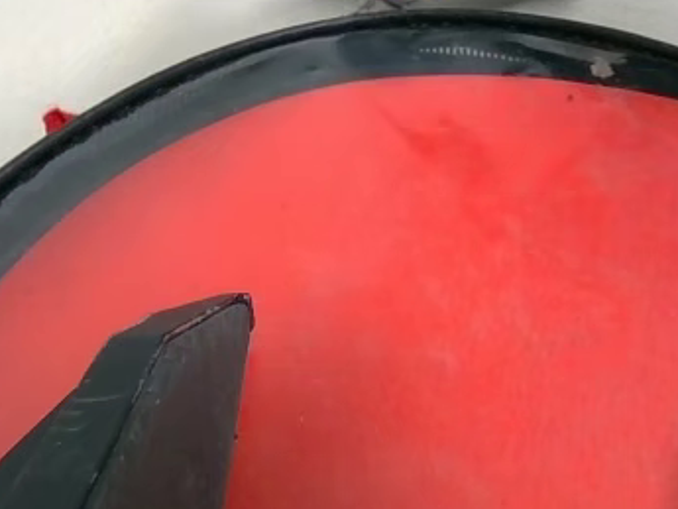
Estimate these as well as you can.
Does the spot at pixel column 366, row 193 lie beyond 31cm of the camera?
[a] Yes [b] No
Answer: [b] No
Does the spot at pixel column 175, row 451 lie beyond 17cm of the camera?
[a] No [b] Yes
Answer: [a] No
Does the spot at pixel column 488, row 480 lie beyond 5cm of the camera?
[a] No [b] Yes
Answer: [b] Yes
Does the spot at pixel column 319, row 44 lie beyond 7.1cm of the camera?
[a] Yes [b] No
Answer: [a] Yes
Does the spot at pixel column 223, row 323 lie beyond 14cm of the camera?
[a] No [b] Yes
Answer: [a] No
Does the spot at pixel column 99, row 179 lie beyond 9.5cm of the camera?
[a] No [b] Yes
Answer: [b] Yes
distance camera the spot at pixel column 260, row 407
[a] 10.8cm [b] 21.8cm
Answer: [a] 10.8cm
